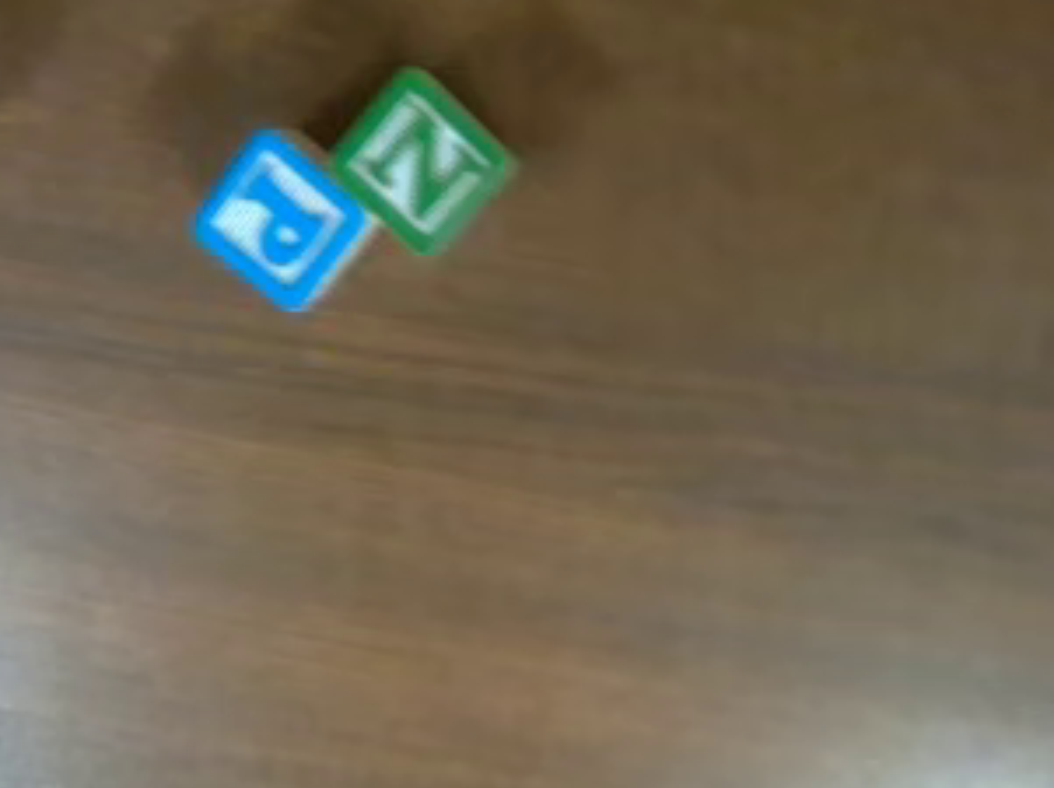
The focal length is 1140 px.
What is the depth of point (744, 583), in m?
0.32
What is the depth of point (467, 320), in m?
0.29
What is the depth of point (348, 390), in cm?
30.1
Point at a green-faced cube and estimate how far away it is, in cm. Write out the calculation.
Location: (425, 166)
Opposite edges: (370, 111), (474, 215)
Apparent span = sqrt((474 - 370)**2 + (215 - 111)**2) = 147 px
Actual span ~ 3.1 cm
Depth = focal length * actual span / apparent span = 1140 * 3.1 / 147 = 24.0 cm
